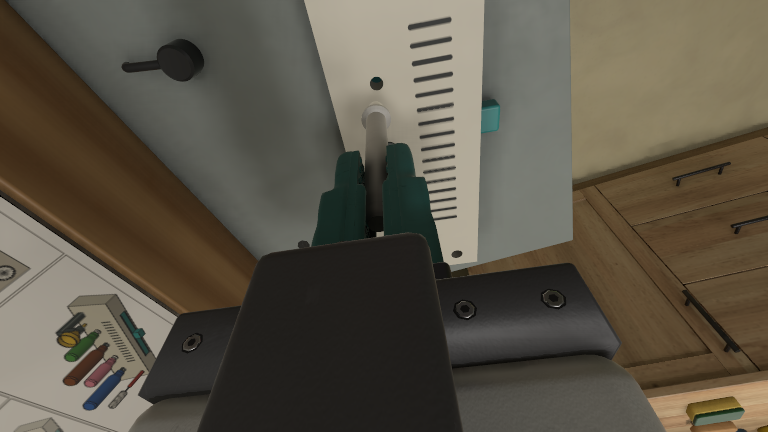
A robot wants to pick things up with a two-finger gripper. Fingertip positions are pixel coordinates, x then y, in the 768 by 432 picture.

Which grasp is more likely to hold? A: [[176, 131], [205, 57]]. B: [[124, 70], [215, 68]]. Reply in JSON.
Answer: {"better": "B", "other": "finger_hits_object"}

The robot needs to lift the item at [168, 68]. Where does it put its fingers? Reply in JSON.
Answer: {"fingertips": [[160, 6], [187, 99]]}

